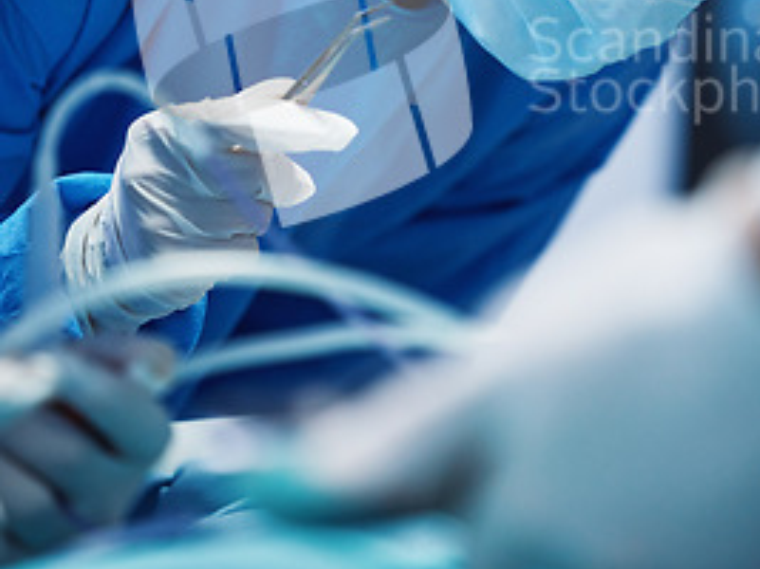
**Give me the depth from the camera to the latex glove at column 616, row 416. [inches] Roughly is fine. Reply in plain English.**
About 25 in.

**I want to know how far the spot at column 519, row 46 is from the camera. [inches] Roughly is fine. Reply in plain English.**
Estimated at 45 in.

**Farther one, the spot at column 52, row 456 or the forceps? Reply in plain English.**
the forceps

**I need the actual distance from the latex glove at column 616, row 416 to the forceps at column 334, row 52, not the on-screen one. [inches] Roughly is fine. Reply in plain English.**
About 20 in.

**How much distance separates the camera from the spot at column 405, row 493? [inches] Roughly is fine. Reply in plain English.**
It's 26 in away.

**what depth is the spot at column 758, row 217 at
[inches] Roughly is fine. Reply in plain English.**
About 24 in.

